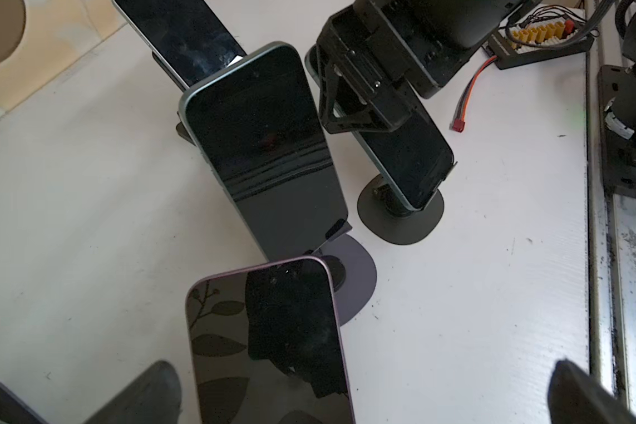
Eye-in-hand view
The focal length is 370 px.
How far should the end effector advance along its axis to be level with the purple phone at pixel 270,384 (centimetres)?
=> Approx. 5.1 cm.
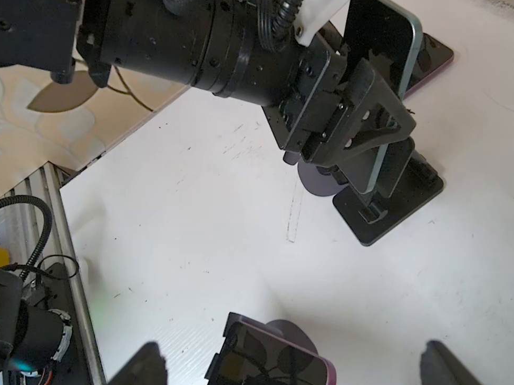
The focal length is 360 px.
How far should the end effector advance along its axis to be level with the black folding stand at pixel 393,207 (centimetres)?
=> Approx. 27.6 cm.
